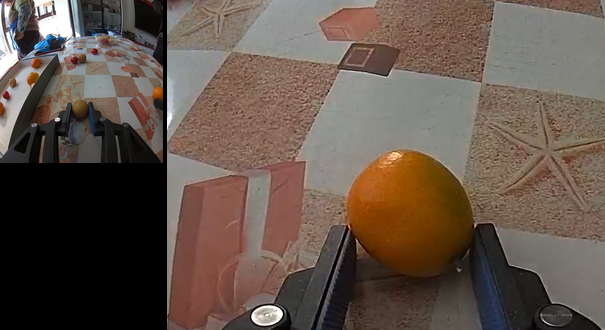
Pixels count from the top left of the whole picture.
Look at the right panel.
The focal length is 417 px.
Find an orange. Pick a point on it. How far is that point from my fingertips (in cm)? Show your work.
Where the fingertips would meet: at (414, 244), depth: about 12.9 cm
Orange: at (412, 212), depth: about 10.4 cm
Forward = object depth - fingertip depth = 10.4 - 12.9 = -2.5 cm
Right of the fingertips: about -0.1 cm
Down from the fingertips: about -1.6 cm
Distance = sqrt(forward^2 + right^2 + down^2) = sqrt((-2.5)^2 + (-0.1)^2 + (-1.6)^2) = 3.0 cm
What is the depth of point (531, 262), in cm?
12.3
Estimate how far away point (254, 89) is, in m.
0.181
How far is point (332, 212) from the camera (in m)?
0.138
